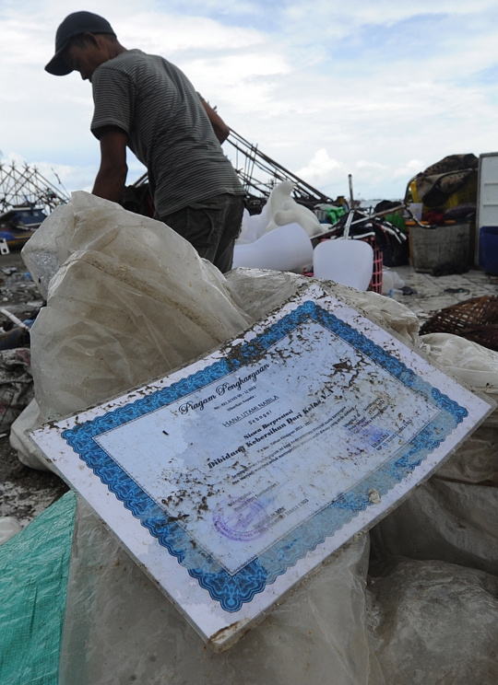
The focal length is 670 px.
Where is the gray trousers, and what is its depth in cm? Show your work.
Position in the image: (210, 226)
Opposite edges: (179, 209), (234, 241)
Size in the image = sqrt((234 - 179)^2 + (241 - 209)^2) = 64 px
Actual size: about 22.8 cm
Distance = focal length * actual size / size in the image = 670 * 22.8 / 64 = 238.7 cm
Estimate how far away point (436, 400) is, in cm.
119.8
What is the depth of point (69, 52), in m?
2.274
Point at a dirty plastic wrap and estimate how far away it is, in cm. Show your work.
Position in the image: (124, 307)
Opposite edges: (37, 400), (188, 243)
Size in the image = sqrt((188 - 37)^2 + (400 - 243)^2) = 218 px
Actual size: about 40.9 cm
Distance = focal length * actual size / size in the image = 670 * 40.9 / 218 = 125.7 cm
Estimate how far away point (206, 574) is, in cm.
96.2
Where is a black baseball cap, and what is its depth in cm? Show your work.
Position in the image: (70, 32)
Opposite edges: (45, 70), (94, 14)
Size in the image = sqrt((94 - 45)^2 + (70 - 14)^2) = 74 px
Actual size: about 25.0 cm
Distance = focal length * actual size / size in the image = 670 * 25.0 / 74 = 226.4 cm
